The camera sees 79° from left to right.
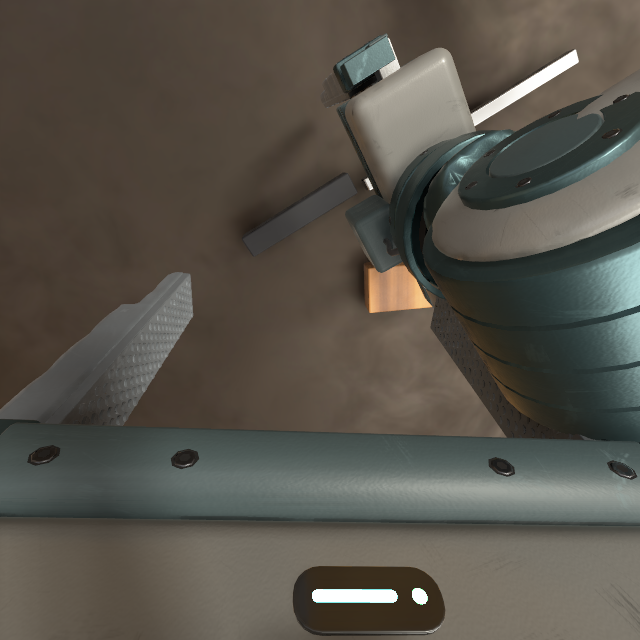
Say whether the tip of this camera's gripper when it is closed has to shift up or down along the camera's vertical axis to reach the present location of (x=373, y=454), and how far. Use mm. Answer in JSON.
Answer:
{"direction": "down", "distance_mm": 35}

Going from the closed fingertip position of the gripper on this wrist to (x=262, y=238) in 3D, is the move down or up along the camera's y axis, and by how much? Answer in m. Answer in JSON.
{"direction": "up", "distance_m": 0.070}

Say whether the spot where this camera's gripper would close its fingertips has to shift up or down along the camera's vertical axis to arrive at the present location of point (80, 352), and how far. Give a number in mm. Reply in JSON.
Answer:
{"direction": "down", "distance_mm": 20}

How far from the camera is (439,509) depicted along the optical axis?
0.209 feet

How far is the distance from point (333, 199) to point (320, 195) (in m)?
0.013

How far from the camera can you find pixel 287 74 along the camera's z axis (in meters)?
0.350

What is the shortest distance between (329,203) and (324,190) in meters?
0.013

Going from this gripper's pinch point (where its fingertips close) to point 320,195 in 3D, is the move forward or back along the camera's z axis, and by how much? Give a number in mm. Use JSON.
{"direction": "forward", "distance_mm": 163}

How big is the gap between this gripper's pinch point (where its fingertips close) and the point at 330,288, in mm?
224

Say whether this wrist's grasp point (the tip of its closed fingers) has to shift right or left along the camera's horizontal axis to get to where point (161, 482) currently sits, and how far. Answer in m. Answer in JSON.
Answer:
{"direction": "left", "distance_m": 0.024}

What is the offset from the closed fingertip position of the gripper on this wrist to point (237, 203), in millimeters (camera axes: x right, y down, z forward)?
(-80, -106, 180)

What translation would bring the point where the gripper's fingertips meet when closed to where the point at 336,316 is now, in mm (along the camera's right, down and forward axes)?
(21, 6, 236)

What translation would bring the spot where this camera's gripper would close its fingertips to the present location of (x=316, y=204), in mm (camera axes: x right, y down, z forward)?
(-1, -101, 165)

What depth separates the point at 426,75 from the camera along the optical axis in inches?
6.42

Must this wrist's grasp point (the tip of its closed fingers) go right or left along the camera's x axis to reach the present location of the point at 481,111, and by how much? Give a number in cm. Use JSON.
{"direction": "right", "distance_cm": 15.2}

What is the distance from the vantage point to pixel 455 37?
35.0cm

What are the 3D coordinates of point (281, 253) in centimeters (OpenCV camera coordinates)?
(-4.1, -7.0, 41.1)

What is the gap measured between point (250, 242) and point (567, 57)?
13.15 inches

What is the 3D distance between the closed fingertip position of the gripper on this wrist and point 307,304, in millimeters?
228

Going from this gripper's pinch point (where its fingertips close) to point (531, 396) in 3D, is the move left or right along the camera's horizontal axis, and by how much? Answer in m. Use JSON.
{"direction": "right", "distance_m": 0.059}
